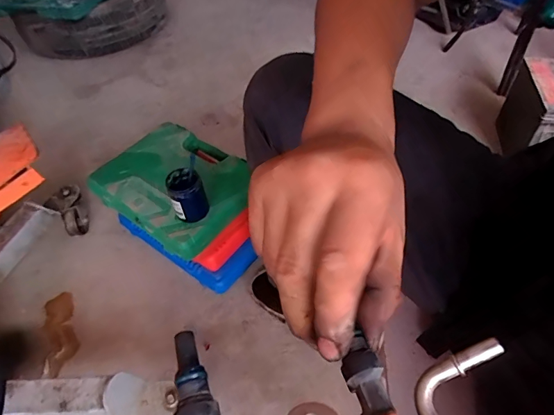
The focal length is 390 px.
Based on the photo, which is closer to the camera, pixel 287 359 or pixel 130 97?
pixel 287 359

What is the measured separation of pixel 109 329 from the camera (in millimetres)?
773

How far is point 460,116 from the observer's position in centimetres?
121.0

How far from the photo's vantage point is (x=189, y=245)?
663mm

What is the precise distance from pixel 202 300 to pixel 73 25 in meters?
1.197

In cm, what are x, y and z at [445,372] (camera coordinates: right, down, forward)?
(7.5, 7.3, 17.2)

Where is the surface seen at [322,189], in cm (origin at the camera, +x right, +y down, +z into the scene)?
(2.1, -0.8, 18.1)

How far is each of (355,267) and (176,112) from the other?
1234 millimetres

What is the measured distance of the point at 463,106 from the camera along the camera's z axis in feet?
4.031

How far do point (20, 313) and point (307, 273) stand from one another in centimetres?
85.4

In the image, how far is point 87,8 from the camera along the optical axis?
1.419 metres

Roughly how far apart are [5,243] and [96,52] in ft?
3.387

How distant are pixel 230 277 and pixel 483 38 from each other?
1.422 metres

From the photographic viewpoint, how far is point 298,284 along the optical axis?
0.180 meters

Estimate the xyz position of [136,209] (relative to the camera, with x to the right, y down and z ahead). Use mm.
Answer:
(-259, 3, 712)

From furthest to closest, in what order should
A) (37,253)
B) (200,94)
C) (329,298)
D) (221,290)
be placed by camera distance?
(200,94) > (37,253) > (221,290) > (329,298)

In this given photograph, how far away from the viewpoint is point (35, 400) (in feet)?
1.845

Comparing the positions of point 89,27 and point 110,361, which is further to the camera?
point 89,27

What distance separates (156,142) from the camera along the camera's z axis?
0.826m

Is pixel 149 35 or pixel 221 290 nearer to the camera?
pixel 221 290

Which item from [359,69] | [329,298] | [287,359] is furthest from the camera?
[287,359]

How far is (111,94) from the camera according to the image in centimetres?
138.7

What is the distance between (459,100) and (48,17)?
144.0cm
